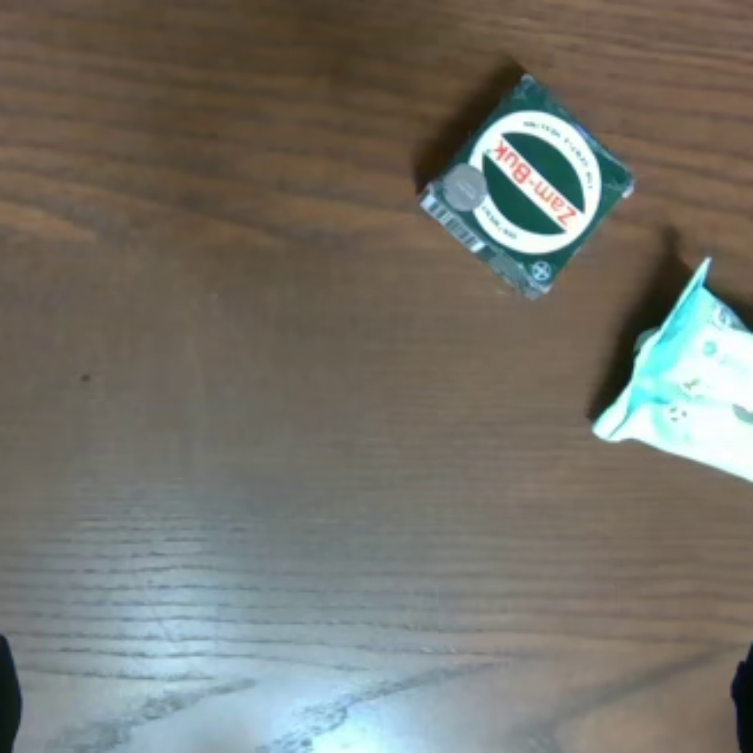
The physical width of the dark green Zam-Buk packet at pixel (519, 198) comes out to 0.062 m.
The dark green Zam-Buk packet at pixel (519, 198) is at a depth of 0.297 m.
